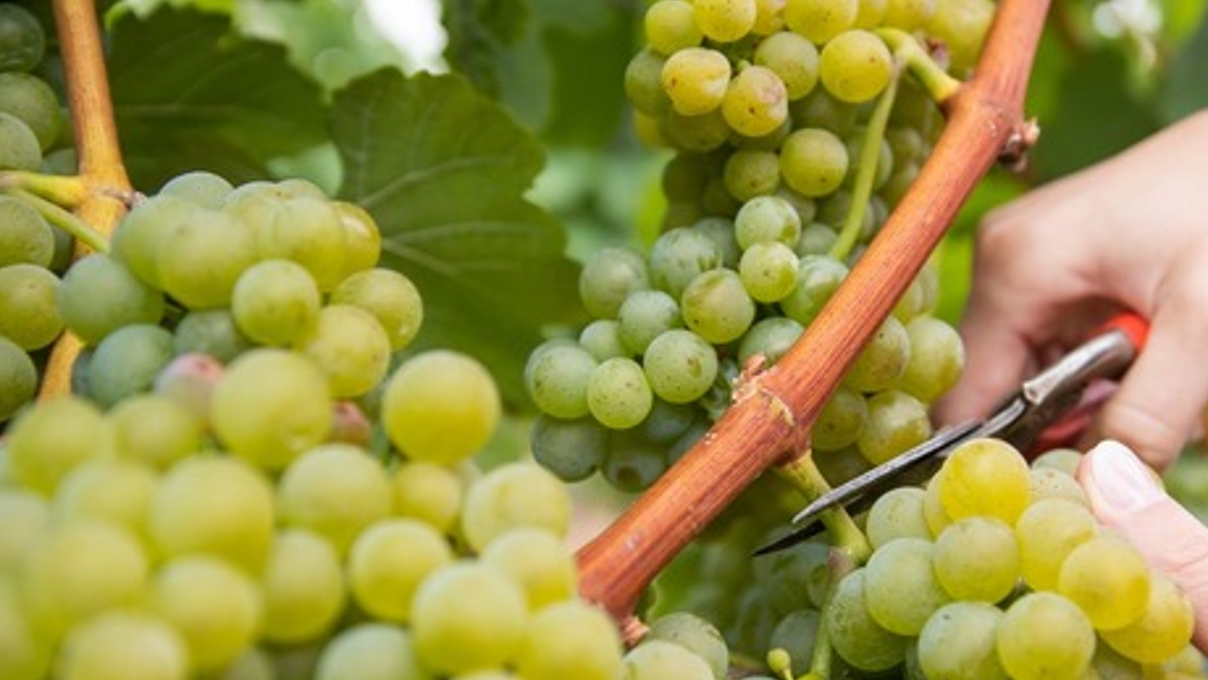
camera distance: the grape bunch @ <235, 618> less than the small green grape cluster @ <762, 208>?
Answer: Yes
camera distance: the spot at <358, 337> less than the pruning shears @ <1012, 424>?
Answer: Yes
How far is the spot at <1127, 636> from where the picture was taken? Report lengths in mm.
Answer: 329 millimeters
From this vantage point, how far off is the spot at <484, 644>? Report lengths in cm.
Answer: 27.6 centimeters
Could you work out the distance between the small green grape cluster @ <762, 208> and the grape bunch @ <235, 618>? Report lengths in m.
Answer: 0.142 meters
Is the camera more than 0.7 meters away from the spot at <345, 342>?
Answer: No
